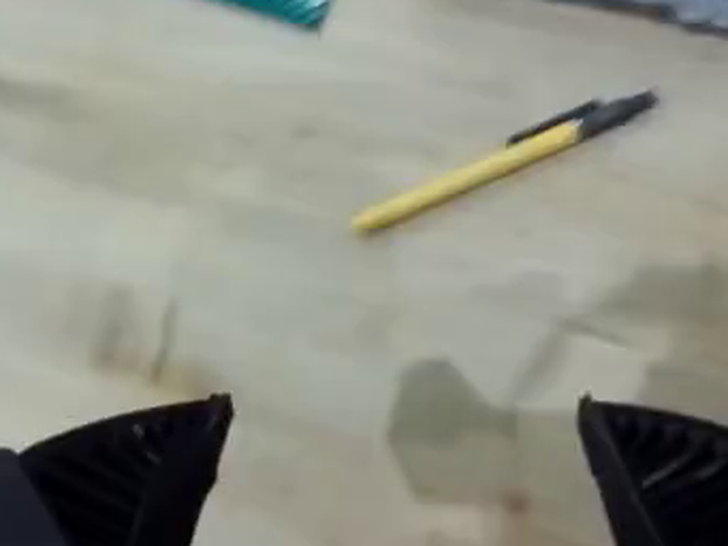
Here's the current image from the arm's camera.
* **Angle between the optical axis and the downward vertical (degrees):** 21
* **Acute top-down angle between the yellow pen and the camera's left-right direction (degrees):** 19
